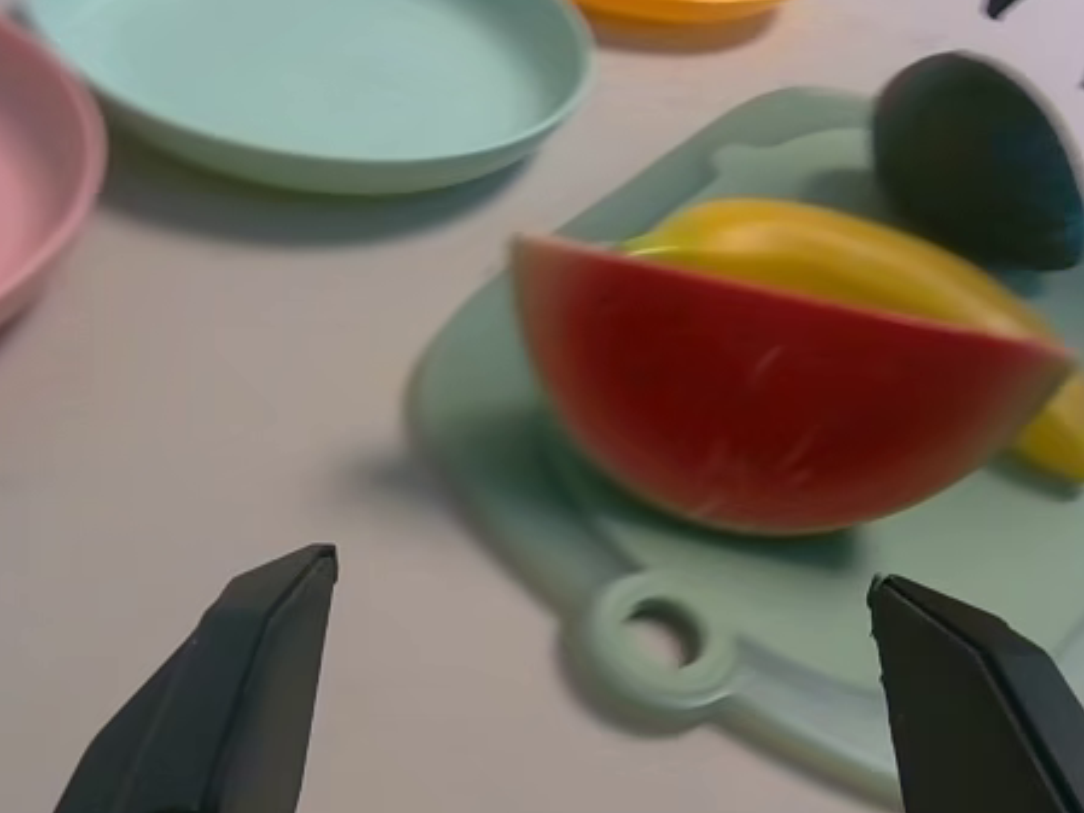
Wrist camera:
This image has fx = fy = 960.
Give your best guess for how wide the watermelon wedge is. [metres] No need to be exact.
It's about 0.06 m across.
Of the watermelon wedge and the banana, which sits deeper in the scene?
That's the banana.
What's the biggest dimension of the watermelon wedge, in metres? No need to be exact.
Around 0.11 m, longest side.
